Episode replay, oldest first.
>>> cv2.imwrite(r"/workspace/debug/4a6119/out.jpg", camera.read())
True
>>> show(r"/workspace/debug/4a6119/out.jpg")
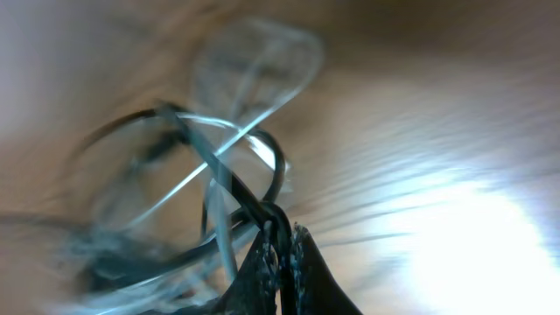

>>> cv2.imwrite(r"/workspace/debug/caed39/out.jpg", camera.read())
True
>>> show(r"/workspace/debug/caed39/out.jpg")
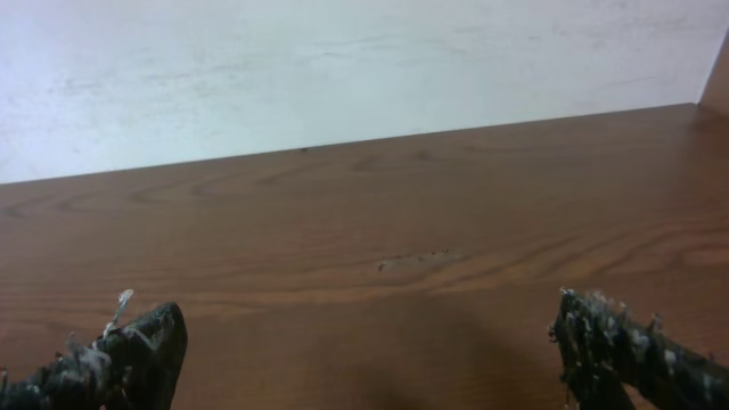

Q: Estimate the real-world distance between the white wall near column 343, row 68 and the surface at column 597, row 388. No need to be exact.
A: 52 cm
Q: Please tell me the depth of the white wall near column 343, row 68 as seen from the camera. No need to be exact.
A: 54 cm
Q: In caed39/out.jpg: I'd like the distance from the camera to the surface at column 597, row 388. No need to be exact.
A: 8 cm
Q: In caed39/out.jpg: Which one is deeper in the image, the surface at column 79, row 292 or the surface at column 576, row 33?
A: the surface at column 576, row 33
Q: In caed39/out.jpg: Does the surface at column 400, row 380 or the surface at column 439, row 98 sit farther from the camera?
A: the surface at column 439, row 98
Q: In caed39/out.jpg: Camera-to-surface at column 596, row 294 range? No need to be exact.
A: 30 cm
